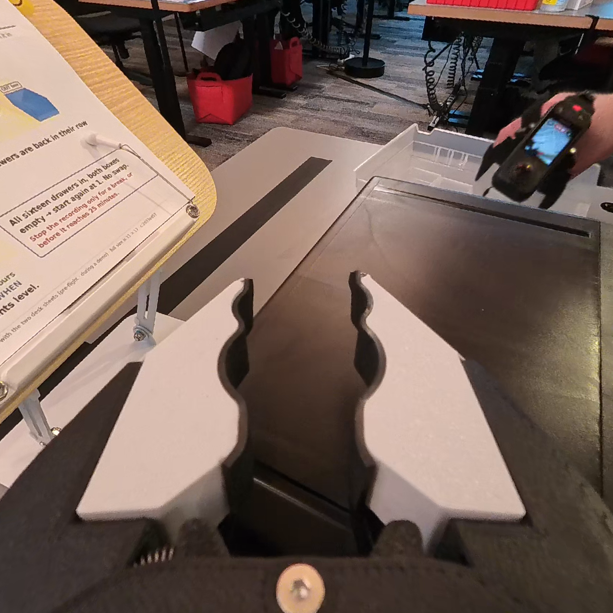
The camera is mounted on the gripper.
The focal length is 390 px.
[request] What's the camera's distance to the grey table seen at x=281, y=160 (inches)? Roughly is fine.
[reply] 32 in
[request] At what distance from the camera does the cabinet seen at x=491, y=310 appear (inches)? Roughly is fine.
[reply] 7 in
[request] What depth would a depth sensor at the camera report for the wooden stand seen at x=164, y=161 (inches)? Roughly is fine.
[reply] 14 in
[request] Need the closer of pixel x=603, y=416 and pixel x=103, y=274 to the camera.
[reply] pixel x=603, y=416
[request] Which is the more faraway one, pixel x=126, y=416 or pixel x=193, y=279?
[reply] pixel x=193, y=279
